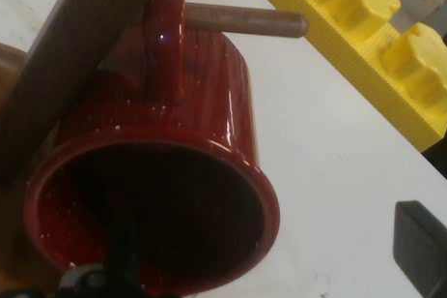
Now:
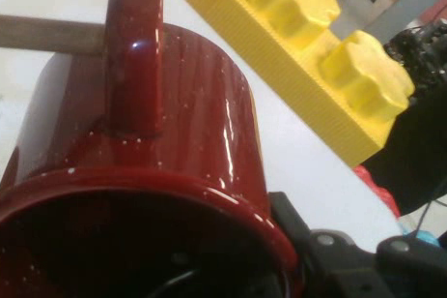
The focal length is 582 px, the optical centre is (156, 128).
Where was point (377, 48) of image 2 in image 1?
[438, 41]
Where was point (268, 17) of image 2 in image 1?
[330, 10]
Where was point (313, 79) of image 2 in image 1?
[374, 70]
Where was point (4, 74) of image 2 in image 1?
hidden
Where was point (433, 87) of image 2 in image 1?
out of view
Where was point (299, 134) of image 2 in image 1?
[370, 119]
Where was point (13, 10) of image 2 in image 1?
hidden
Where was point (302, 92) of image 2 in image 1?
[363, 83]
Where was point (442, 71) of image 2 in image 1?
out of view
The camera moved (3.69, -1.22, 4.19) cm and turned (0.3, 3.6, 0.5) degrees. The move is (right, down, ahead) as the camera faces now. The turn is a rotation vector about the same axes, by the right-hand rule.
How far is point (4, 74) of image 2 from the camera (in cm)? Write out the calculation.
Match in image 1: hidden, so can't triangulate
Depth ≈ 35.6 cm
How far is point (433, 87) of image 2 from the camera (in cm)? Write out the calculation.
Match in image 1: out of view, so can't triangulate
Depth ≈ 171.9 cm
